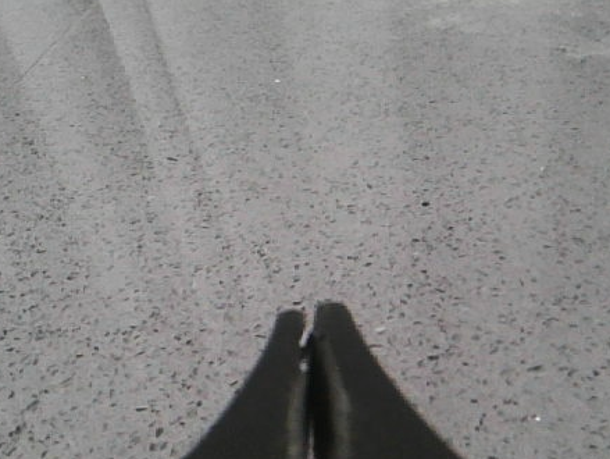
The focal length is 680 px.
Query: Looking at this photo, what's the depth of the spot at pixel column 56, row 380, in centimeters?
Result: 21.6 centimetres
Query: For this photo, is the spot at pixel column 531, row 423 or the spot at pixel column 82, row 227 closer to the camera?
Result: The spot at pixel column 531, row 423
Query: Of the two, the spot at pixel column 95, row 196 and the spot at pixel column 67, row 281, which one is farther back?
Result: The spot at pixel column 95, row 196
